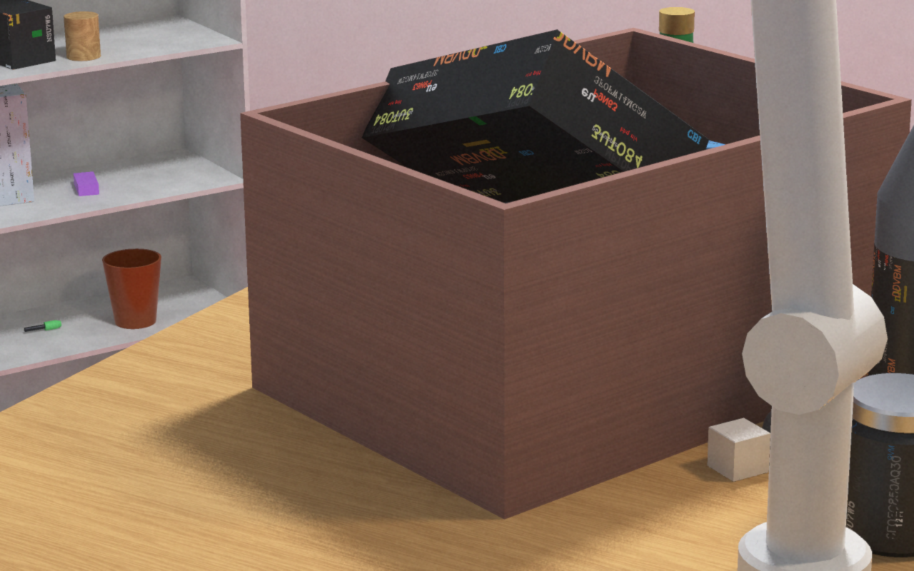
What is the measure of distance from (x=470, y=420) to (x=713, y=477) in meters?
0.184

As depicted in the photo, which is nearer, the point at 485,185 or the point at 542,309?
the point at 542,309

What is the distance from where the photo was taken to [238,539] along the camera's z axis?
1.476m

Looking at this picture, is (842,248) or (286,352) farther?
(286,352)

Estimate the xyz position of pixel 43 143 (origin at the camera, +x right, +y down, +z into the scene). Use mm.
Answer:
(-595, -205, 3206)

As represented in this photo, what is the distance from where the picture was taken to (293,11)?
430.4cm

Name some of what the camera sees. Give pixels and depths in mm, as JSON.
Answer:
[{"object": "cube", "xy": [738, 450], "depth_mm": 1545}]

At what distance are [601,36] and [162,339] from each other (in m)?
0.441

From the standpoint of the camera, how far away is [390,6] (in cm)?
425.6

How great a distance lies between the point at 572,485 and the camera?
1.534 m

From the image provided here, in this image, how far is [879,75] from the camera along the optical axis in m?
4.091

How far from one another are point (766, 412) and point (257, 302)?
39.1cm

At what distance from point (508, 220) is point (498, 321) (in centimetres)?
7.1

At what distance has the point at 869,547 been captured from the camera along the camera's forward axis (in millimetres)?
1389

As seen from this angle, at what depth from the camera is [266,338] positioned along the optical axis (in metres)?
1.685

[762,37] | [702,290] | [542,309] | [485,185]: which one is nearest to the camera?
[762,37]

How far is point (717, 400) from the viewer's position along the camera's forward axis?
63.37 inches

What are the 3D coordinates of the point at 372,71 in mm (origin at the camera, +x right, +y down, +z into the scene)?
(-164, -414, 4310)
